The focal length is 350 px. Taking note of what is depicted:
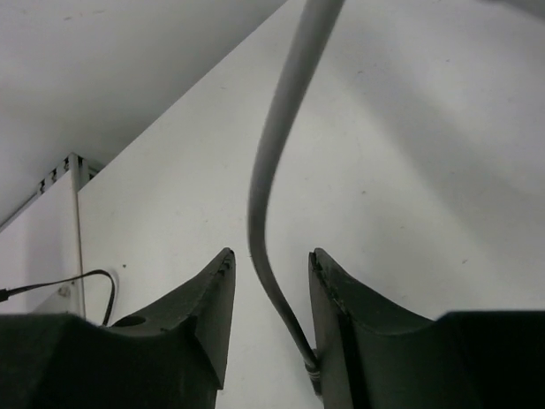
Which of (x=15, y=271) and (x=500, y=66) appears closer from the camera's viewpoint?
(x=500, y=66)

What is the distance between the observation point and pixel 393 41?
1.024 ft

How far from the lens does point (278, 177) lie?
31.9 cm

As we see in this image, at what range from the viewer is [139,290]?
1.171ft

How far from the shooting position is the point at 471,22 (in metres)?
0.278

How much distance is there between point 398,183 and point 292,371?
15.6 cm

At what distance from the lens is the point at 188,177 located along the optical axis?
0.386m

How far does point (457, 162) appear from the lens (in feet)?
0.790

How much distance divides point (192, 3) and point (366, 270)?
439 mm

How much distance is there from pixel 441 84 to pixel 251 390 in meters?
0.275

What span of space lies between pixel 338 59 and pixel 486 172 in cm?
18.1

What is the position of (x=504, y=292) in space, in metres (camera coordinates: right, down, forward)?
(0.135, 0.051, 0.198)

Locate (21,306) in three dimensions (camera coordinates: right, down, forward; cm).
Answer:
(-31.2, 12.7, 43.0)

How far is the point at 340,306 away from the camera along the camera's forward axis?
0.085 metres

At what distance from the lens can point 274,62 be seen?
38.9cm

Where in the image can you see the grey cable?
(279,122)

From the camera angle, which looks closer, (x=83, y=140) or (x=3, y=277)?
(x=3, y=277)
